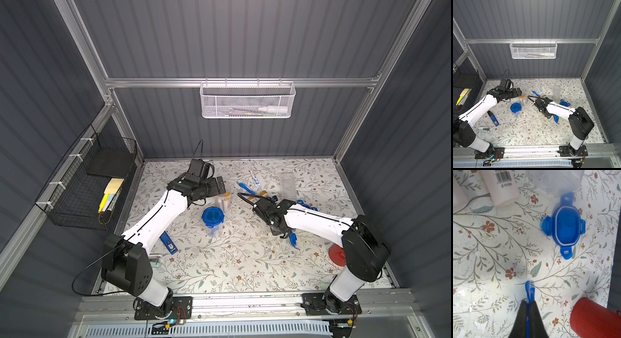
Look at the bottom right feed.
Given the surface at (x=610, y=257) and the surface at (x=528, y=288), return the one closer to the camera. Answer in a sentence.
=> The surface at (x=528, y=288) sits closer.
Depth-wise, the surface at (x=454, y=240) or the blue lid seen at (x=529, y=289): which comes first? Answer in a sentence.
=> It looks like the surface at (x=454, y=240) is nearer.
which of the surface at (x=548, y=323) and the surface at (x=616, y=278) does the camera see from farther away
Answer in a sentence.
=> The surface at (x=616, y=278) lies farther out.
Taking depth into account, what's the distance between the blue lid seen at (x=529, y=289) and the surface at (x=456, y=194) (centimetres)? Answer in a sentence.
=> I get 16.3cm.
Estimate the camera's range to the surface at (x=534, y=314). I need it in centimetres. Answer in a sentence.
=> That's 7.2cm.
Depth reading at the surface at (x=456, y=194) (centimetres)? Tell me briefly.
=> About 9.1cm.
